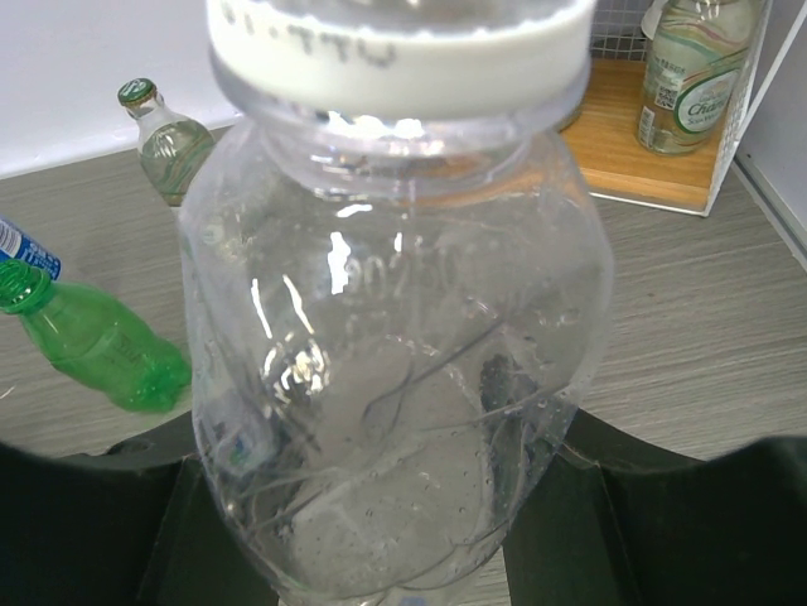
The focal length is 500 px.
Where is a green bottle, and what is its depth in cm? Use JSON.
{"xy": [93, 340], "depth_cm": 31.3}
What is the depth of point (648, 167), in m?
0.430
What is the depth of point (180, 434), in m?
0.082
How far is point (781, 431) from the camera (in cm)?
30.9
